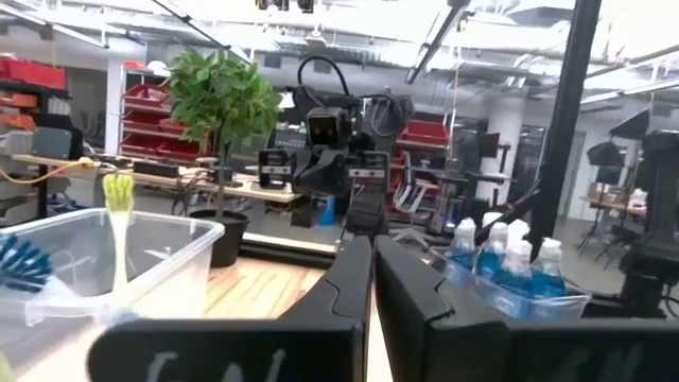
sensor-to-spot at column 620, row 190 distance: 4.7 metres
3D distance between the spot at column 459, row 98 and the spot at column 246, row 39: 3.1 metres
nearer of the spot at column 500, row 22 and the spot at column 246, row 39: the spot at column 500, row 22
